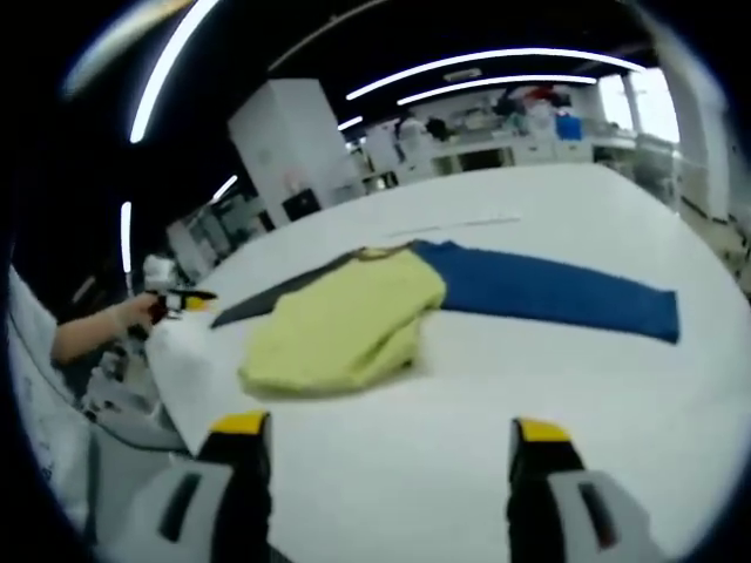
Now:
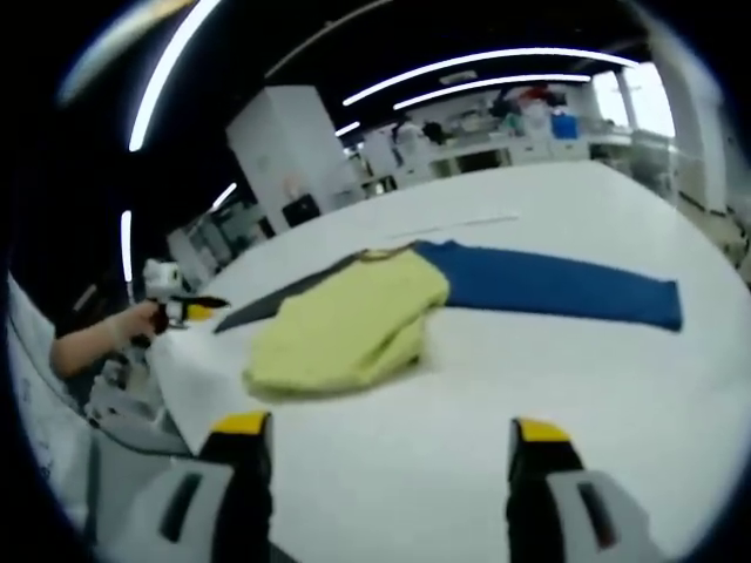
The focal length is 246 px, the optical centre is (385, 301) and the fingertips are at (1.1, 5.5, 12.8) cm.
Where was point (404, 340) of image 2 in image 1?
[397, 342]
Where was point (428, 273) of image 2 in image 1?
[425, 274]
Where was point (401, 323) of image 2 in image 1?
[396, 325]
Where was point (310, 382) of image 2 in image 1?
[306, 383]
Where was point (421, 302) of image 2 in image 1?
[417, 303]
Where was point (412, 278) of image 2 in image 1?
[409, 279]
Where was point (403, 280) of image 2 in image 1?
[399, 281]
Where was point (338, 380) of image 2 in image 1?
[333, 381]
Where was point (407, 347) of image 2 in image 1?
[400, 350]
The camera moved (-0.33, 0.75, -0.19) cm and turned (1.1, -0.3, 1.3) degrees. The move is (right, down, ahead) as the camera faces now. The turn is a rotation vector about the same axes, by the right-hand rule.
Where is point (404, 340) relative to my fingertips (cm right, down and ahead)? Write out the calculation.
Same point in image 1: (397, 342)
Lens distortion: small
Without the rotation = (397, 342) rotated by (-1.1, 0.3, -1.3) degrees = (399, 347)
Shift in y = 347 - 340 = 7 px, too small to triangulate
Depth ≈ 26.1 cm
Right of the camera = (x - centre x) · depth / focal length = (404 - 385) · 26.1 / 246 = 2.0 cm
Down from the camera = (y - centre y) · depth / focal length = (340 - 301) · 26.1 / 246 = 4.1 cm
From the fingertips = (right, down, depth) - fingertips = (2.0, 4.1, 26.1) - (1.1, 5.5, 12.8) = (0.9, -1.4, 13.3) cm
Between the fingers? no
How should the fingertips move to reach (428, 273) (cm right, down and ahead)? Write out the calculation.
Same point in image 1: (425, 274)
Lens distortion: small
Without the rotation = (425, 274) rotated by (-1.1, 0.3, -1.3) degrees = (426, 278)
Shift in y = 278 - 273 = 5 px, too small to triangulate
Depth ≈ 35.5 cm
Right of the camera = (x - centre x) · depth / focal length = (428 - 385) · 35.5 / 246 = 6.2 cm
Down from the camera = (y - centre y) · depth / focal length = (273 - 301) · 35.5 / 246 = -4.0 cm
From the fingertips = (right, down, depth) - fingertips = (6.2, -4.0, 35.5) - (1.1, 5.5, 12.8) = (5.1, -9.5, 22.7) cm
Between the fingers? no
